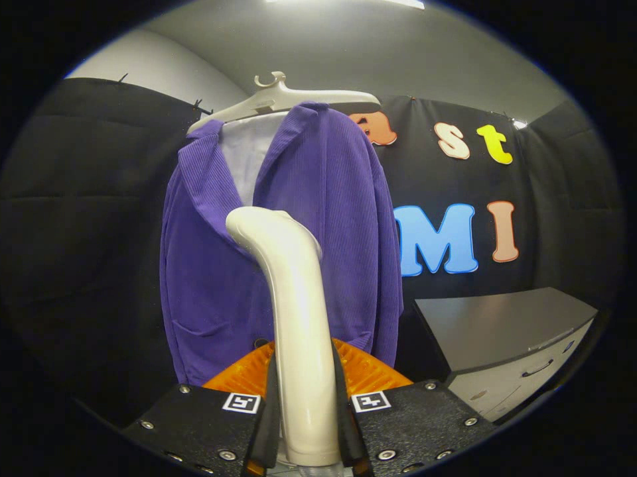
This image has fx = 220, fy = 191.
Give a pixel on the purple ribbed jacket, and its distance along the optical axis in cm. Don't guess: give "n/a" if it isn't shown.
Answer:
(x=326, y=225), 25.5 cm
